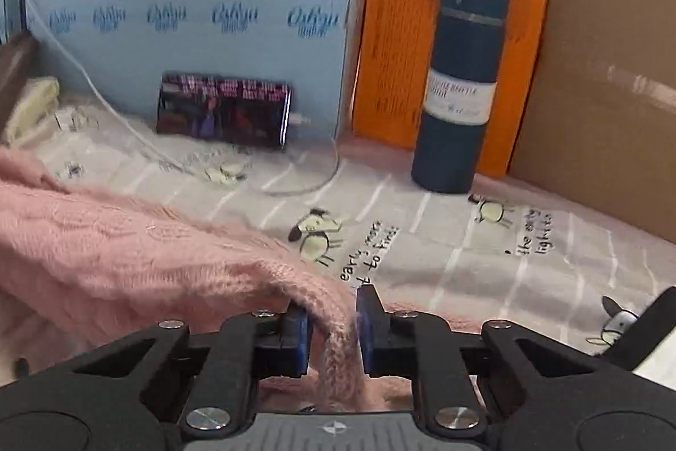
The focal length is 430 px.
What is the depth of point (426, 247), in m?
0.305
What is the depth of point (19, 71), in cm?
40.5
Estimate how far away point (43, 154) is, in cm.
38.5
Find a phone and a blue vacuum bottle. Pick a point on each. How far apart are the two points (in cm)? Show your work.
Phone: pixel (240, 111), depth ~ 44.6 cm
Blue vacuum bottle: pixel (467, 50), depth ~ 33.7 cm
Gap in the image plane ~ 21.9 cm
Depth gap = 44.6 - 33.7 = 10.9 cm
Straight-line distance = sqrt(gap in the image plane**2 + depth gap**2) = sqrt(21.9**2 + 10.9**2) = 24.5 cm
